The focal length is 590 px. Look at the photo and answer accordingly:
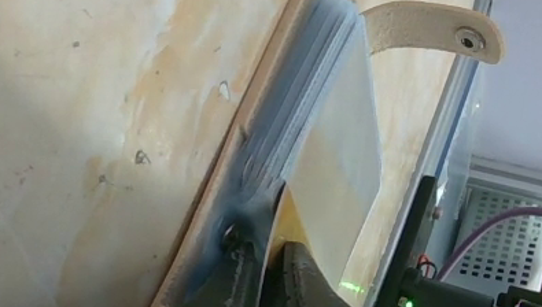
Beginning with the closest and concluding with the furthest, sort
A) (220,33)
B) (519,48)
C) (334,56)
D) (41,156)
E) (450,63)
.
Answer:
(41,156), (220,33), (334,56), (450,63), (519,48)

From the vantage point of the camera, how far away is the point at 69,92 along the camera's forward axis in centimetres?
8.7

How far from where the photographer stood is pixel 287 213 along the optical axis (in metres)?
0.14

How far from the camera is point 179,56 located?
11.1 centimetres

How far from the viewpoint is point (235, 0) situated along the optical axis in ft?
0.41

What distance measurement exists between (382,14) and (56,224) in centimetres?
13.8

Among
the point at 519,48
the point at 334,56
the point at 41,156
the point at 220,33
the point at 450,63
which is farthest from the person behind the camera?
the point at 519,48

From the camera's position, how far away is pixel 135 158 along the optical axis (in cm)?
10.5

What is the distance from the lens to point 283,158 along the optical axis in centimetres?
13.6

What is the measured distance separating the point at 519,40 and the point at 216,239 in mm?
538

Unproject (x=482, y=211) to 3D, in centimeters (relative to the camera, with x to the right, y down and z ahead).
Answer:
(27.7, 7.7, 77.6)

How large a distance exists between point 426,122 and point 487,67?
282 mm

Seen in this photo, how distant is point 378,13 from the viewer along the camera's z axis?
19.6cm

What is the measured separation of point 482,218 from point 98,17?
0.76 metres

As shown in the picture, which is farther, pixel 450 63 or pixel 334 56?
pixel 450 63

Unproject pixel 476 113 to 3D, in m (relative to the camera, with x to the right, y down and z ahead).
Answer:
(0.219, -0.043, 0.636)

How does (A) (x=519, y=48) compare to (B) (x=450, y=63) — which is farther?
(A) (x=519, y=48)

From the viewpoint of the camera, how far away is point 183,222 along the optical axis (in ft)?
0.42

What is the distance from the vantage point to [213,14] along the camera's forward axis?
119mm

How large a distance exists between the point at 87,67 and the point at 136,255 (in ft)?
0.13

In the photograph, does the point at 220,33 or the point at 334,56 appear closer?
the point at 220,33

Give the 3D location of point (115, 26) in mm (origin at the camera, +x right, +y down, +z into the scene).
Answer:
(-24, -20, 93)

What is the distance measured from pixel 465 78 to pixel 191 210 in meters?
0.44
